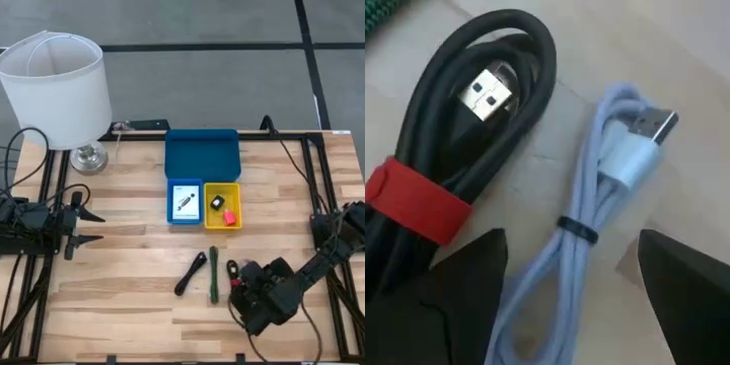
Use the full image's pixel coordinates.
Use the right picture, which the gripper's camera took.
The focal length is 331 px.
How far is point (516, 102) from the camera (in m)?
0.108
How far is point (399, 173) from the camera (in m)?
0.087
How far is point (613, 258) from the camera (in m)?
0.116
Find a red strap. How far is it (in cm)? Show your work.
Pixel: (419, 198)
Edge pixels: (371, 175), (459, 229)
Size in pixels = √((459 − 371)² + (229 − 175)²) = 103 px
Real size ≈ 2.8 cm
Distance = focal length × real size ÷ size in pixels = 331 × 2.8 ÷ 103 = 9.0 cm
